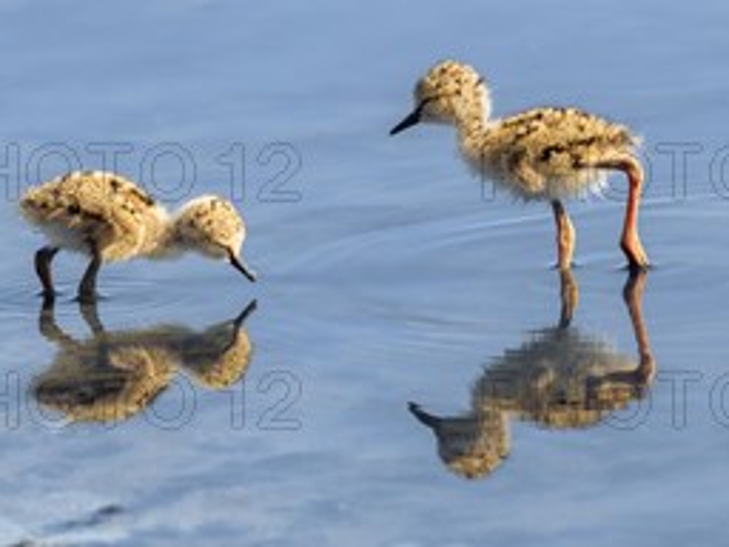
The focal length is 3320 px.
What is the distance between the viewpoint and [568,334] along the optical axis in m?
12.6

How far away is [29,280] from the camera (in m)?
13.4

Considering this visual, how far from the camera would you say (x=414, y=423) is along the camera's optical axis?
11.7 meters

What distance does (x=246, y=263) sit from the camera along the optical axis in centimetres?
1349

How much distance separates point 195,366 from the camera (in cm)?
1241

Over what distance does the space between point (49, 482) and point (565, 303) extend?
264 cm

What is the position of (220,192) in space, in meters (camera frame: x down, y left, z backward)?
(-0.35, 0.62, -14.22)

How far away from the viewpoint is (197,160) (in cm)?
1452

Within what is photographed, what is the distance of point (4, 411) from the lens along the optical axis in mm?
11905

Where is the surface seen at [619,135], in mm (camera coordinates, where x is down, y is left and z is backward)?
(-552, -1017, -13326)

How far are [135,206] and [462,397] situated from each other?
1.77 meters

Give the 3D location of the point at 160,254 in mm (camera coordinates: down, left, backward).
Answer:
(-74, 819, -13350)

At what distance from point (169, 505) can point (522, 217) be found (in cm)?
358

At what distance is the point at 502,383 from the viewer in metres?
12.1

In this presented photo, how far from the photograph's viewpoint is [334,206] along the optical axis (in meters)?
14.1

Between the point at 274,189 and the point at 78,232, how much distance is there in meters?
1.49

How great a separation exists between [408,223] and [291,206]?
525 mm

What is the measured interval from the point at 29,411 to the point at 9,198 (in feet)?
7.96
